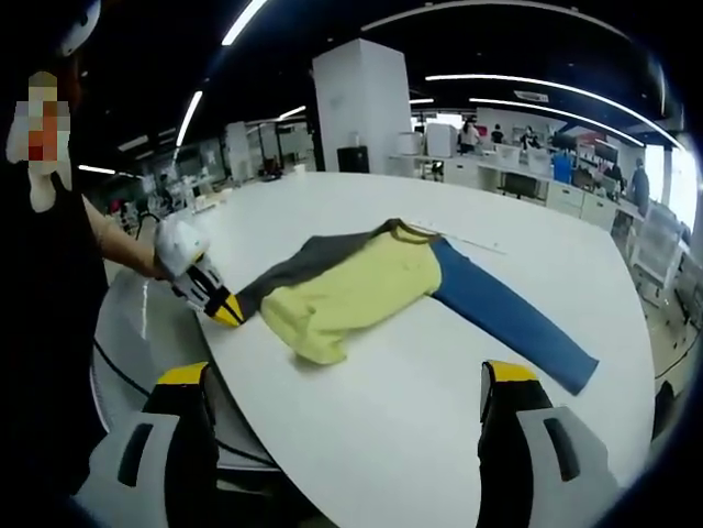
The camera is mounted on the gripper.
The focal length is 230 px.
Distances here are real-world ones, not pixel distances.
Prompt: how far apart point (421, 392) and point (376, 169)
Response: 3.154 metres

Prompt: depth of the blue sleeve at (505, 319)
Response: 0.290 metres

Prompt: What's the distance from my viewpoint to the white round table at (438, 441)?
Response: 0.169 metres

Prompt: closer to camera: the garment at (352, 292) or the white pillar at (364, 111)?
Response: the garment

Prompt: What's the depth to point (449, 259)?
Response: 0.452 metres

